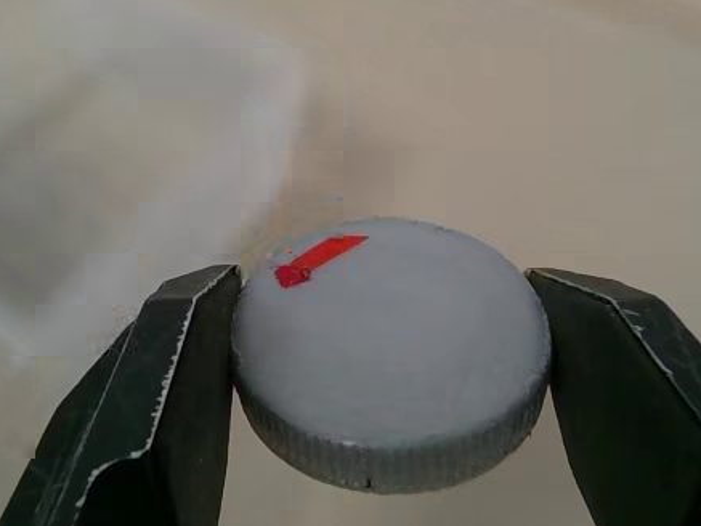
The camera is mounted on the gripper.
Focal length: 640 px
Please estimate how far the grey lid located at (392, 348) lies from the point at (31, 148). Report lengths in millimeters. Answer: 159 mm
what depth is the point at (592, 352) at
Report lengths in millimeters. Answer: 82 mm
Distance from the point at (401, 411) to the point at (628, 385)? Report lengths in millimeters. Answer: 26 mm
How far is the grey lid located at (392, 348) from me, looking through this camera? Report lengths in millimeters. Answer: 86 mm
The point at (453, 267) closer than the point at (628, 385)? Answer: Nope
